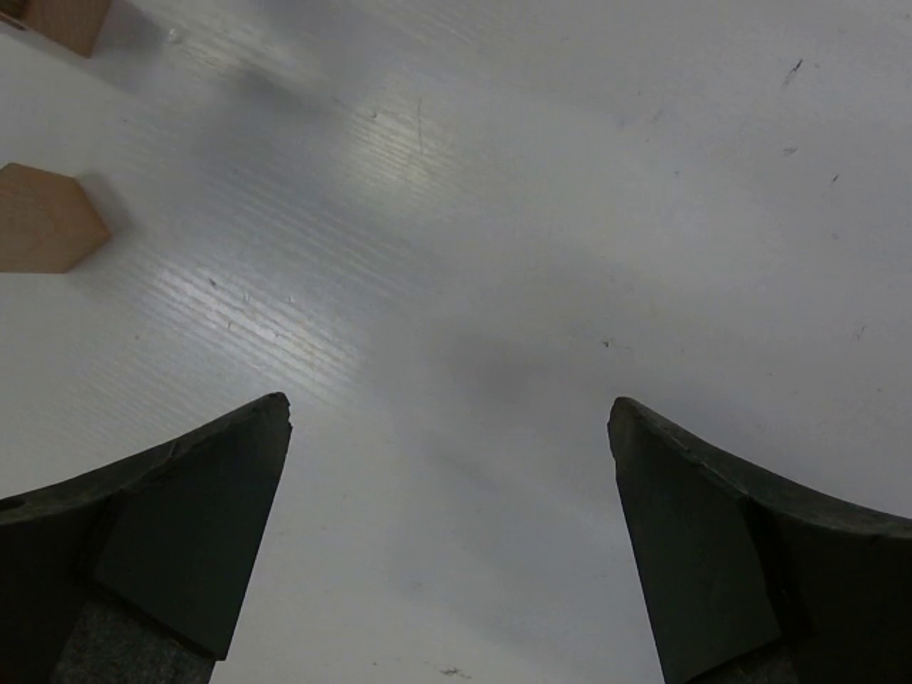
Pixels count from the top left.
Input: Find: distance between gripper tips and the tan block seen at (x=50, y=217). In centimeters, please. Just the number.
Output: 17.3
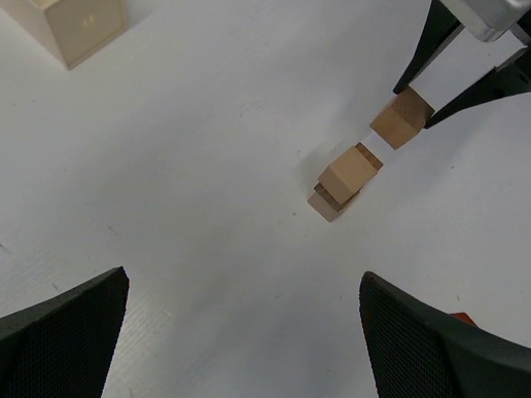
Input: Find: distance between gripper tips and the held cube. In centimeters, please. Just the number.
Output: 21.0
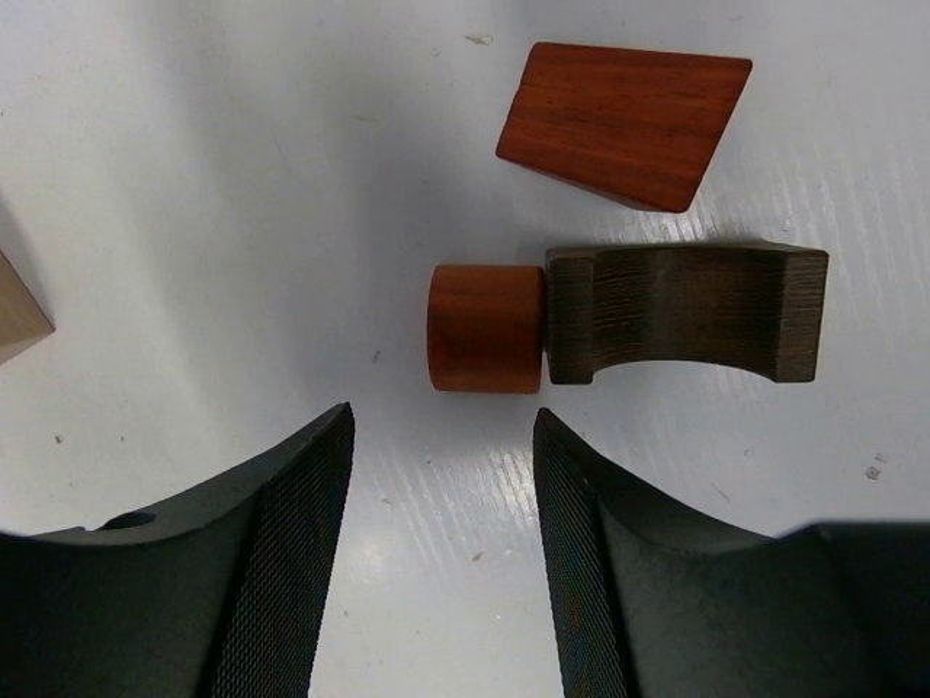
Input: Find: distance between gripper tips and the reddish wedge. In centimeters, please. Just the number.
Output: 8.7
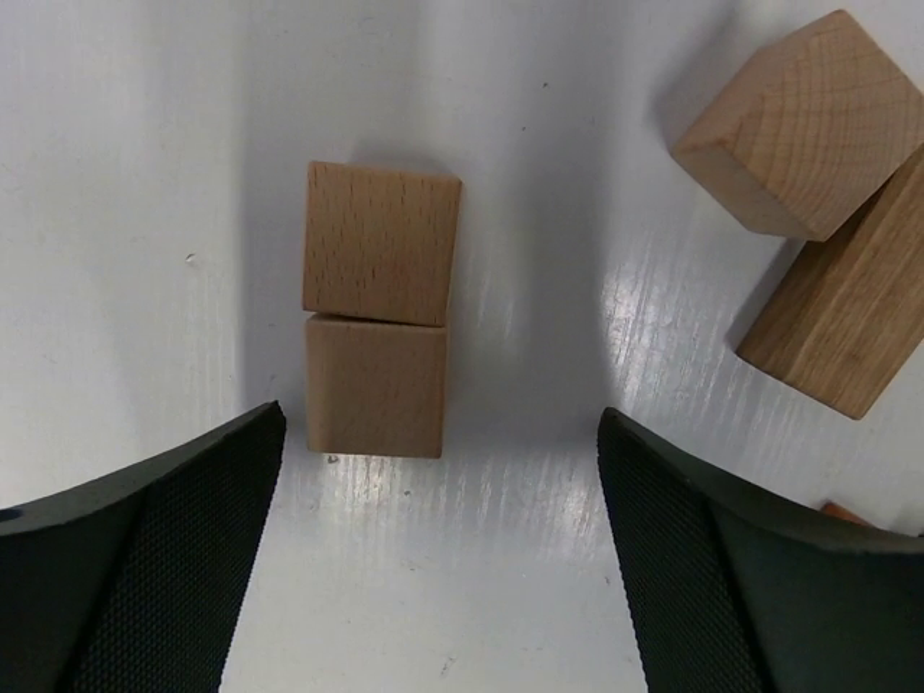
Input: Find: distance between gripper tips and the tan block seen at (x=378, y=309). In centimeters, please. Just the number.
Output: 4.6
